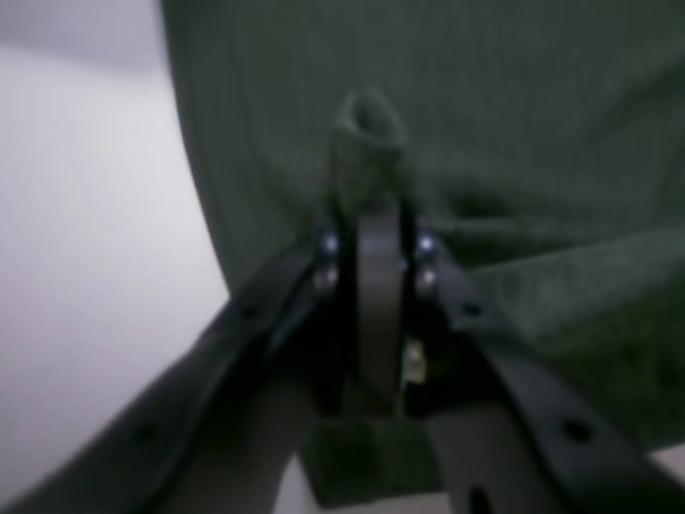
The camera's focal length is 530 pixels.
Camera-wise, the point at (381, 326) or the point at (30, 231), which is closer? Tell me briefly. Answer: The point at (381, 326), it seems.
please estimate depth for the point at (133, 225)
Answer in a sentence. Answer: It's roughly 22.5 cm from the lens.
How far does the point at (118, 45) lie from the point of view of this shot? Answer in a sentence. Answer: It's about 22.2 cm away.
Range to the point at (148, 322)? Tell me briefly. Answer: Looks like 22.4 cm.
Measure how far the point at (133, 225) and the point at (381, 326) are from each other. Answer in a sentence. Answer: It comes to 16.0 cm.
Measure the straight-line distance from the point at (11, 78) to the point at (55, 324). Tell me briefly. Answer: Best guess: 10.7 cm.
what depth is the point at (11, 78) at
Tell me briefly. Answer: 23.1 cm from the camera.
